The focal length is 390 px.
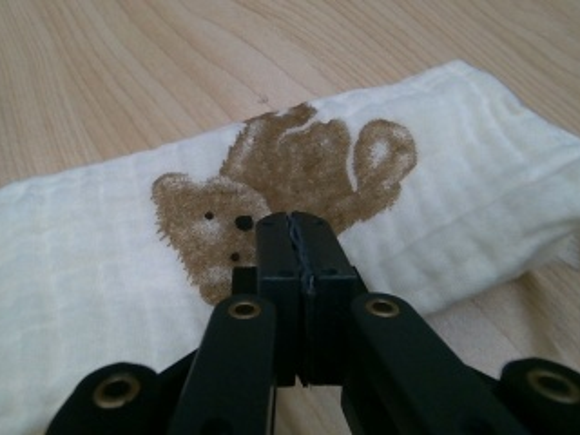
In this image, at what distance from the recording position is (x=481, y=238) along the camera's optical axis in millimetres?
99

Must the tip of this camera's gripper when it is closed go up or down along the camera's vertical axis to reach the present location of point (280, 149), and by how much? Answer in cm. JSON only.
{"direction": "up", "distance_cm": 2.8}

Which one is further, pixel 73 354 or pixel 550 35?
pixel 550 35

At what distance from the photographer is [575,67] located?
0.515ft

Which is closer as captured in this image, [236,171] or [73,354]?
[73,354]

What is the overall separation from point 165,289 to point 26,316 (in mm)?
44

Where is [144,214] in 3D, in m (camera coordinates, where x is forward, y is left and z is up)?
(0.118, 0.045, 0.001)

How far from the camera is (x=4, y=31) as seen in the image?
0.494 ft

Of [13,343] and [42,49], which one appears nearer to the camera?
[13,343]

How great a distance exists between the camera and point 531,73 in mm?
155

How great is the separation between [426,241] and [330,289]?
0.116ft

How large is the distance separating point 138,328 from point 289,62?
0.111 meters

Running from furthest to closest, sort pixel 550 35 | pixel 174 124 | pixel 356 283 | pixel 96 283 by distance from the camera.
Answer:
pixel 550 35 > pixel 174 124 > pixel 96 283 > pixel 356 283

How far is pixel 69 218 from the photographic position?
0.116m

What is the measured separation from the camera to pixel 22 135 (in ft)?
0.422

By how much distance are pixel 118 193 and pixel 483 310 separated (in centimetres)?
11.3

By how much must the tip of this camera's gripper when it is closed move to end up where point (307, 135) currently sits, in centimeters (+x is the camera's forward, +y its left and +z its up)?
(0.3, -0.6, 3.3)

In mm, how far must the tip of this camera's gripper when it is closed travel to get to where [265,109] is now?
55

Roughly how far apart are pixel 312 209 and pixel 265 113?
5.1 cm

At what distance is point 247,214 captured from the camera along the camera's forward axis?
10.3cm

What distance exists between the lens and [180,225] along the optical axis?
0.360ft

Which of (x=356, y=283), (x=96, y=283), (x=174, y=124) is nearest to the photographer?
(x=356, y=283)

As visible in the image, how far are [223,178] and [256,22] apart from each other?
0.085m

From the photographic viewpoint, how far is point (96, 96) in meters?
0.138

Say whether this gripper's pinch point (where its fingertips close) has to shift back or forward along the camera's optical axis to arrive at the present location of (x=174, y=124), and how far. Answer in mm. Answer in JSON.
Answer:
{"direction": "forward", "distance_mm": 22}

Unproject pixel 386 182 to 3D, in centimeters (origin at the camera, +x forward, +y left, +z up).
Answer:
(10.7, -2.5, 0.9)

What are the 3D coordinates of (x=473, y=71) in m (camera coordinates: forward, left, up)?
(0.134, -0.060, 0.048)
